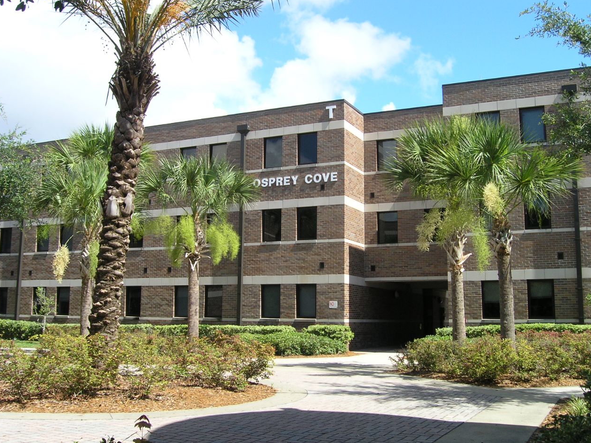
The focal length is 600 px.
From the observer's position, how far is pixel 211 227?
22379mm

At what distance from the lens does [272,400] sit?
10.8 m

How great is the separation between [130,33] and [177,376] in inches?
270

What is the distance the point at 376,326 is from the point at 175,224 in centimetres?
1084

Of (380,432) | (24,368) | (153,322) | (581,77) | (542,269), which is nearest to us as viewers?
(380,432)

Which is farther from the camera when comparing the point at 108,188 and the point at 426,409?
the point at 108,188

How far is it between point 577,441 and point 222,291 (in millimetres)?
23054

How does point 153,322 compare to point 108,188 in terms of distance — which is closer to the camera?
point 108,188

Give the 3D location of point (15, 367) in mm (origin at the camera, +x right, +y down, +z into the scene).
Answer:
(-4480, 2346, 9680)

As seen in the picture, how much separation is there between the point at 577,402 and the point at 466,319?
15325 millimetres

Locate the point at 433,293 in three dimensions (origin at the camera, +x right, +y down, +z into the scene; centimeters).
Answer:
(751, 390, 3287)

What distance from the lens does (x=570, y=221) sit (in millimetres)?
23237

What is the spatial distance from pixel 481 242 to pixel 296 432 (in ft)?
32.5

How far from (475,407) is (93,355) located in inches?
256

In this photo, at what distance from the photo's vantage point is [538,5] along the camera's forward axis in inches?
449

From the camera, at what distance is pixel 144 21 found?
12.4 m

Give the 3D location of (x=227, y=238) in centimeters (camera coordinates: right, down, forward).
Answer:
(-254, 65, 2261)

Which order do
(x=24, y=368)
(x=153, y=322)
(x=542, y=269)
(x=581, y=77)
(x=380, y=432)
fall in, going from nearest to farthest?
(x=380, y=432) → (x=24, y=368) → (x=581, y=77) → (x=542, y=269) → (x=153, y=322)

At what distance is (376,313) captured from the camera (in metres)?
28.5

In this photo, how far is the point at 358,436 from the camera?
25.7ft

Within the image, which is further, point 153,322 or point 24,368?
point 153,322

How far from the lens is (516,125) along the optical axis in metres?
24.2

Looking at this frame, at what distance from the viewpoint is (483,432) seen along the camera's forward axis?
26.7 feet
